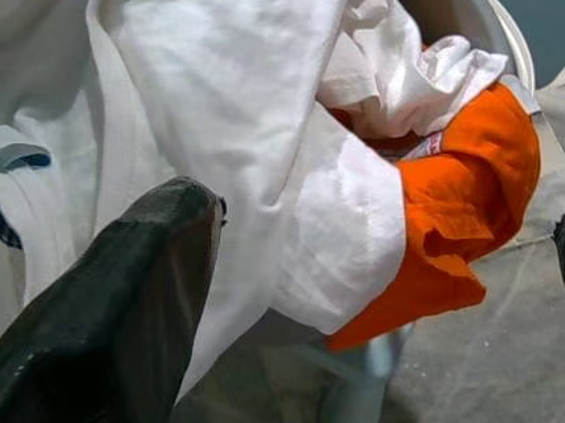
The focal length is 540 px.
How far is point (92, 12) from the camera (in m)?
0.259
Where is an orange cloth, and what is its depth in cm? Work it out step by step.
Pixel: (468, 194)
Edges: (409, 321), (501, 85)
Apparent size = √((501 - 409)² + (321 - 85)²) = 253 px
Real size ≈ 15.3 cm
Distance = focal length · real size / apparent size = 540 · 15.3 / 253 = 32.7 cm
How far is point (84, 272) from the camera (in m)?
0.067
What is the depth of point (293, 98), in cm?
27.1
